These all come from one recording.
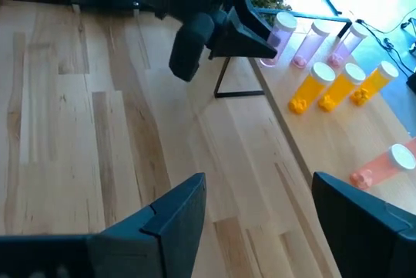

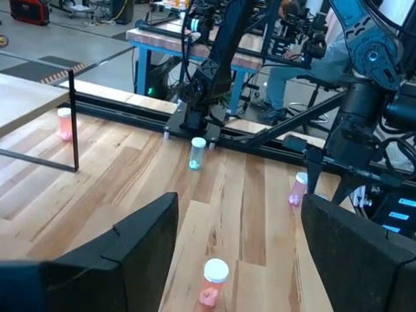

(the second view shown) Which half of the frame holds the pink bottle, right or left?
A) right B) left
A)
